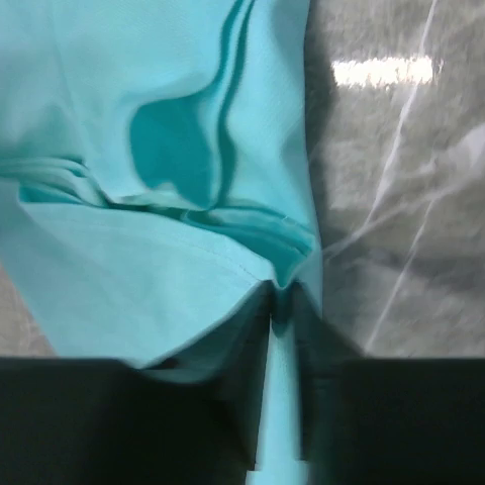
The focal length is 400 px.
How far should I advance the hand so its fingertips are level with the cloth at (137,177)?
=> 57 mm
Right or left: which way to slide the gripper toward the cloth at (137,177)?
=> left
